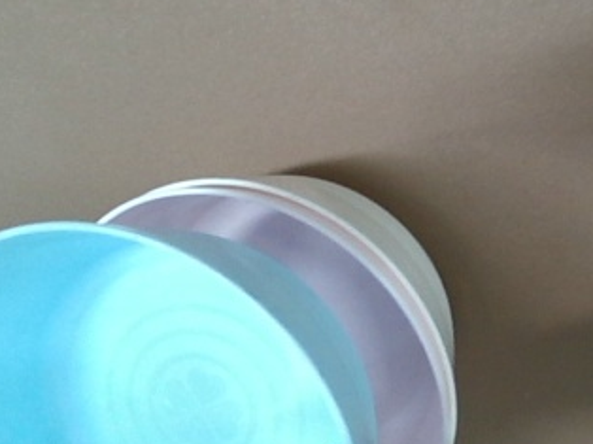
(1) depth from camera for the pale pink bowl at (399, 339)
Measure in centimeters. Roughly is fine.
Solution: about 22 cm
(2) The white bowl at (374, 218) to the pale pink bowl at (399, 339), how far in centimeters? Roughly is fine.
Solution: about 4 cm
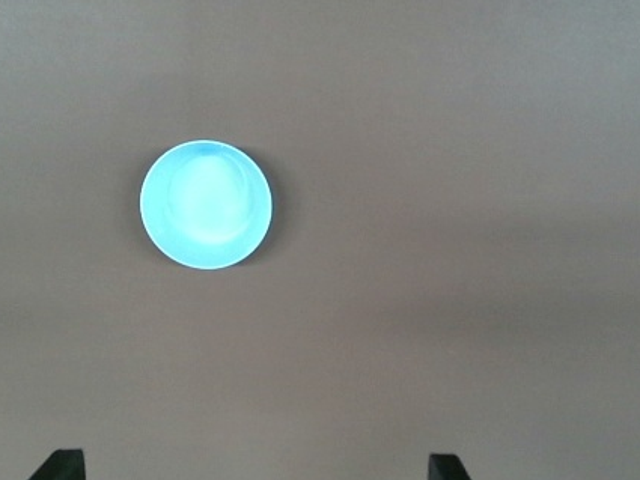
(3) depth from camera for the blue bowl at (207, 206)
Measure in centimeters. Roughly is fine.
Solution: about 58 cm
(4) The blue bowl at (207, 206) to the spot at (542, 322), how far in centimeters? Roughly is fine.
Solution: about 38 cm
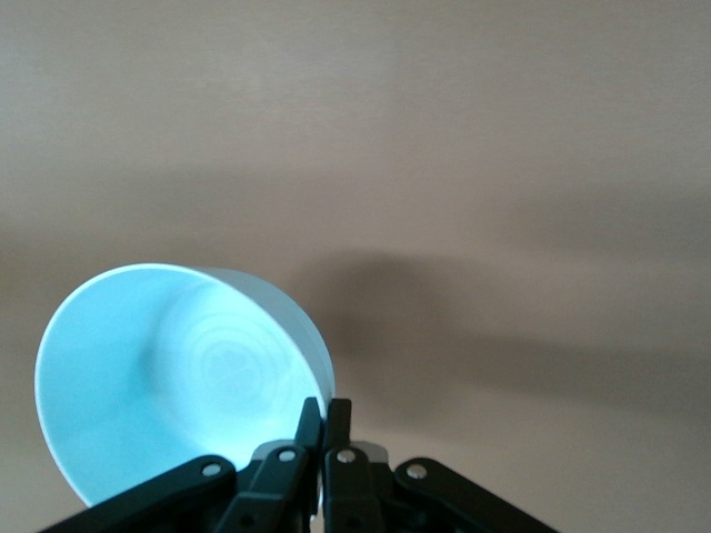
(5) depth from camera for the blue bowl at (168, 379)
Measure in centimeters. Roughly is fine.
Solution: about 19 cm
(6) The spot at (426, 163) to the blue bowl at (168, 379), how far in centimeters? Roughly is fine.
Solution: about 17 cm
